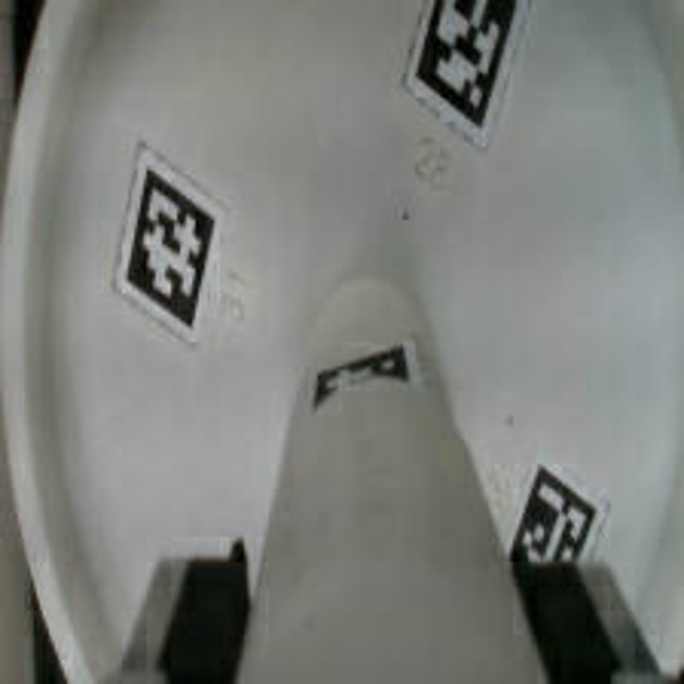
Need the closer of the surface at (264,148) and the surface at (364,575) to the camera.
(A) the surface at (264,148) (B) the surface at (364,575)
B
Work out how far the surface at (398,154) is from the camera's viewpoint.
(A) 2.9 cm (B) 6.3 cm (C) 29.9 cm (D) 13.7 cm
D
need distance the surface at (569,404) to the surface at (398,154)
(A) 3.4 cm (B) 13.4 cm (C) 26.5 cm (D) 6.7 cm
D
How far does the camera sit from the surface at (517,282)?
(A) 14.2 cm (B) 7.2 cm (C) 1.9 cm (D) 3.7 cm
A
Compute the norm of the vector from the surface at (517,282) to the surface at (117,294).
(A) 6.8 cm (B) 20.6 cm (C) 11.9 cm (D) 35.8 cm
C
